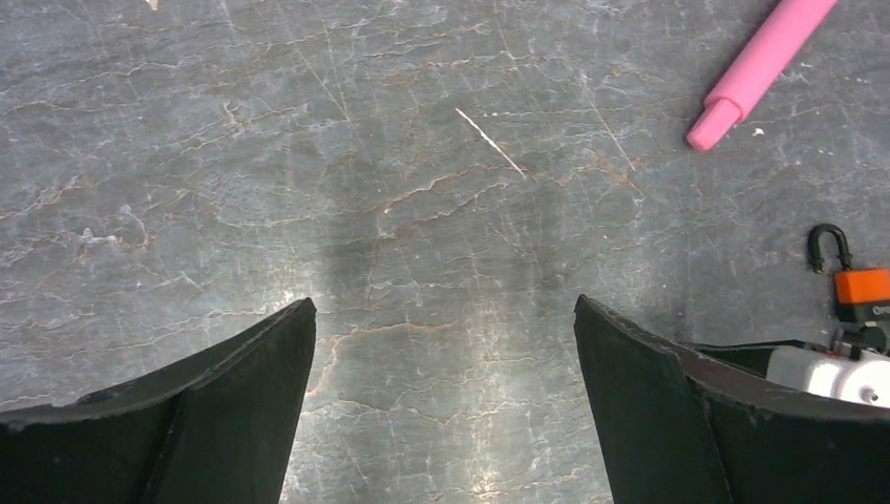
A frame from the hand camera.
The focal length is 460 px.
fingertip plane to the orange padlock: 13.4 centimetres
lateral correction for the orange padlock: right
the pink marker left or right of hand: right
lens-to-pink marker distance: 33.3 centimetres
